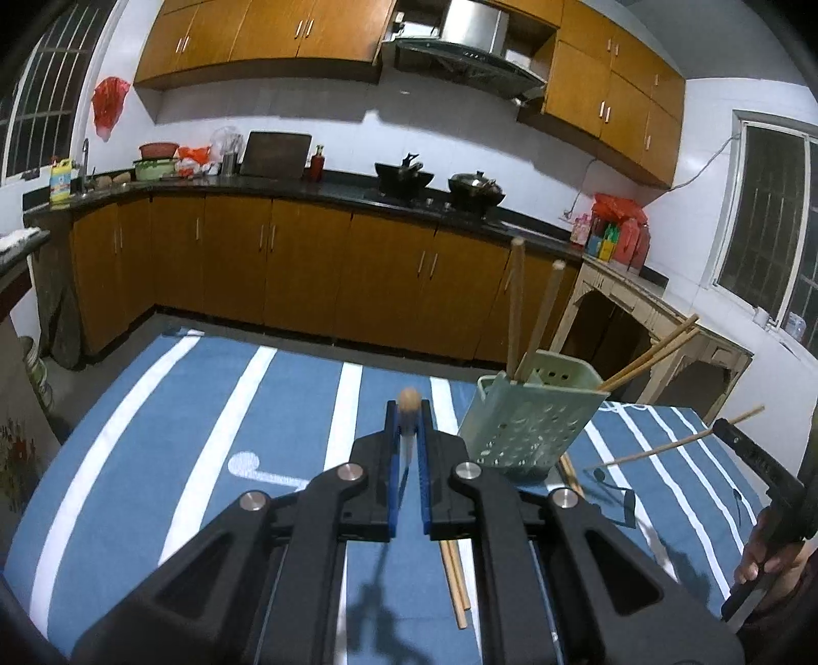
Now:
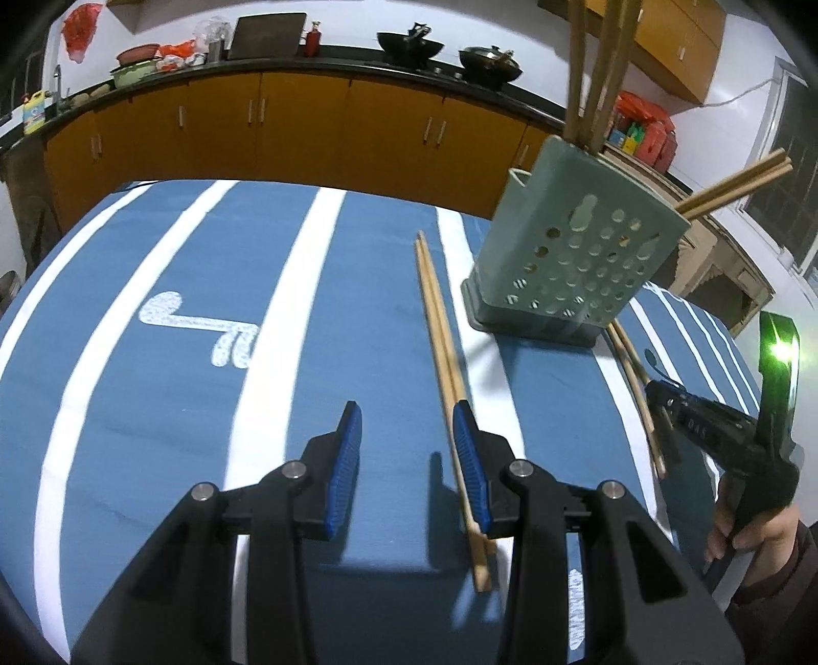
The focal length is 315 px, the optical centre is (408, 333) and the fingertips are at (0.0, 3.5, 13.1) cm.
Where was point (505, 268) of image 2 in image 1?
[474, 445]
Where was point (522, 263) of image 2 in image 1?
[485, 442]
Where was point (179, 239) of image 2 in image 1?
[243, 406]
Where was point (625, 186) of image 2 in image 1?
[550, 393]
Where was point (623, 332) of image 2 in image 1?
[571, 462]
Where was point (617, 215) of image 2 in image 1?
[547, 407]
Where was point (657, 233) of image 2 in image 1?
[580, 406]
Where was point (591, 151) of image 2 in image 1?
[523, 382]
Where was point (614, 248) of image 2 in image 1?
[548, 424]
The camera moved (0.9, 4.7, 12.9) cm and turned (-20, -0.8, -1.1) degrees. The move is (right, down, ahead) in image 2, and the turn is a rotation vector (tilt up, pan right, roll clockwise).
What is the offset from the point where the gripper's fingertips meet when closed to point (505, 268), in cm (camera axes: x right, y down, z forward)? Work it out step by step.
In image 1: (474, 445)
Lens distortion: too large to triangulate
Depth by eye ≈ 19.3 cm
Right of the camera ≈ 6.2 cm
Down from the camera ≈ -4.2 cm
From the fingertips = (right, down, depth) - fingertips = (6.2, -4.2, 19.3) - (0.0, 3.5, 13.1) = (6.2, -7.7, 6.2) cm
Between the fingers? no
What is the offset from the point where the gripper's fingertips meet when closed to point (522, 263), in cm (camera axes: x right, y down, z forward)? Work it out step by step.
In image 1: (485, 442)
Lens distortion: too large to triangulate
Depth by eye ≈ 18.5 cm
Right of the camera ≈ 7.2 cm
Down from the camera ≈ -4.4 cm
From the fingertips = (right, down, depth) - fingertips = (7.2, -4.4, 18.5) - (0.0, 3.5, 13.1) = (7.2, -7.9, 5.4) cm
Between the fingers? no
